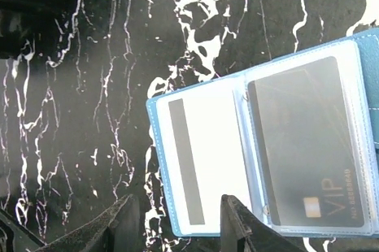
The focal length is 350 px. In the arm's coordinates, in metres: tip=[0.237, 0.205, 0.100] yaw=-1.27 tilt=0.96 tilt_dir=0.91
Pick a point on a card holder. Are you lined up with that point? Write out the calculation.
Card holder: pixel (289, 145)
Going straight down, the gripper lands at: (260, 176)
Offset right in the image ≈ 0.018 m
Offset up in the image ≈ 0.020 m
Image right, in the arm's axes = (cos(yaw), sin(yaw)) = (cos(-1.27), sin(-1.27)) = (0.296, -0.955)
Image up, in the arm's axes = (-sin(yaw), cos(yaw)) = (0.955, 0.296)
Move = offset right * image right + offset up * image up = 0.018 * (0.296, -0.955) + 0.020 * (0.955, 0.296) = (0.024, -0.011) m
New position = tip + move = (0.237, 0.205) + (0.024, -0.011) = (0.261, 0.194) m
Distance to move = sqrt(0.024^2 + (-0.011)^2) = 0.026 m
Lined up (within 0.02 m)? 0.026 >= 0.02, so no
